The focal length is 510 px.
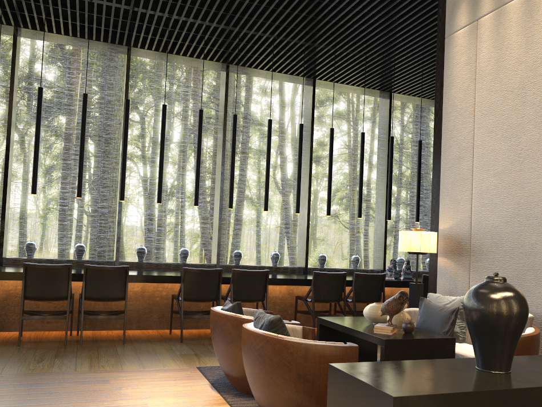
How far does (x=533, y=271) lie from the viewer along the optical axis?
411 cm

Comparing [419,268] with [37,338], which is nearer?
[37,338]

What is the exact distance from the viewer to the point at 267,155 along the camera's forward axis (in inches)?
274

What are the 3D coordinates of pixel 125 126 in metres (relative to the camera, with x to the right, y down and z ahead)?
(-1.80, -0.95, 6.33)

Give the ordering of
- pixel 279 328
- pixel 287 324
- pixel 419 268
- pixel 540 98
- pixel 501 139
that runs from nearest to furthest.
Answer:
1. pixel 279 328
2. pixel 287 324
3. pixel 540 98
4. pixel 501 139
5. pixel 419 268

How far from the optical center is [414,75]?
27.0ft

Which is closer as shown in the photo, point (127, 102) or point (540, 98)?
point (540, 98)

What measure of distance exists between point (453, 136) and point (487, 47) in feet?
2.86

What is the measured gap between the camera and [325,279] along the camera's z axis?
6.24m

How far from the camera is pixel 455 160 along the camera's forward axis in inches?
201

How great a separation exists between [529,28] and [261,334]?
11.6 feet

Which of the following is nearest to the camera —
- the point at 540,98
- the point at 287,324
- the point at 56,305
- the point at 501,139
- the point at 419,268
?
the point at 287,324

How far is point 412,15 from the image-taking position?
6.23 metres

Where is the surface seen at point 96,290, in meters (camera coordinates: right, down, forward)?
(-1.86, 0.93, 5.37)

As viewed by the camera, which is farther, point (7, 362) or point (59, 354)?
point (59, 354)

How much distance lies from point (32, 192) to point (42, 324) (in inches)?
60.1

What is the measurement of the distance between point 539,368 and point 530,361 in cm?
18

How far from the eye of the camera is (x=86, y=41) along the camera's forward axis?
744cm

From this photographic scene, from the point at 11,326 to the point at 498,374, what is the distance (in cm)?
526

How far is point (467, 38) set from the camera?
16.8 ft

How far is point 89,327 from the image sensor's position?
6.00m

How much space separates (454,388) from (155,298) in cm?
474

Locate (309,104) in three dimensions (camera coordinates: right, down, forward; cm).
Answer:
(65, -166, 861)
